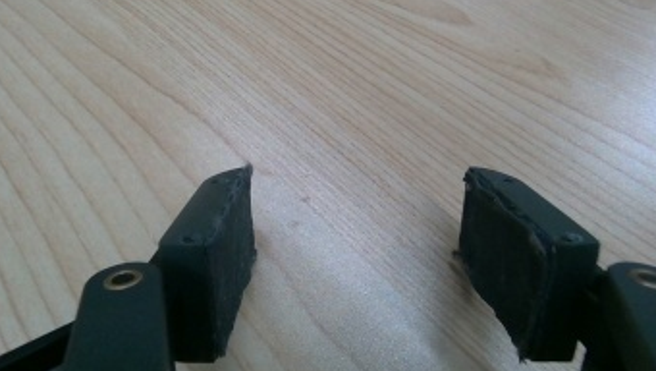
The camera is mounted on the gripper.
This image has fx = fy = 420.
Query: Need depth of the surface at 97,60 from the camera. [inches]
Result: Looks like 5.6 inches.
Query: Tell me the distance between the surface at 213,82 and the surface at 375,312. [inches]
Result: My estimate is 3.5 inches.
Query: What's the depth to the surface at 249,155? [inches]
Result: The surface at 249,155 sits about 4.9 inches away.
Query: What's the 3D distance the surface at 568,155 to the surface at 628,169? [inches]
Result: Looks like 0.7 inches.
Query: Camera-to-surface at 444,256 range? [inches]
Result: The depth is 4.3 inches.
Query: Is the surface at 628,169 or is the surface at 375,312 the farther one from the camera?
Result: The surface at 628,169, it's more distant.
